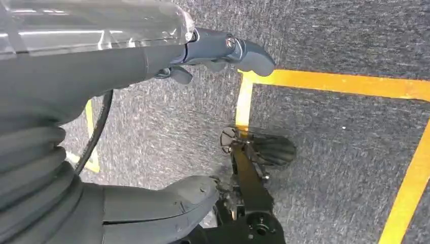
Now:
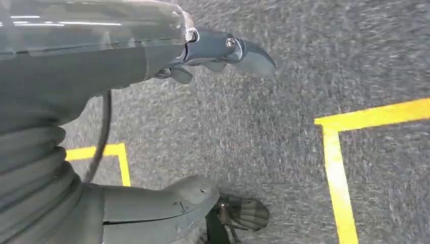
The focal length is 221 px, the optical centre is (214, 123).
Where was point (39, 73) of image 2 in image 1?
on the gripper
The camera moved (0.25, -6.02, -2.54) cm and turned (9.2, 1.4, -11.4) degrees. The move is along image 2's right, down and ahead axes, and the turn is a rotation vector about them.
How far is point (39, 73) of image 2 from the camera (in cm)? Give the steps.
In image 1: it moves with the camera, so can't triangulate
Estimated depth ≈ 6.0 cm
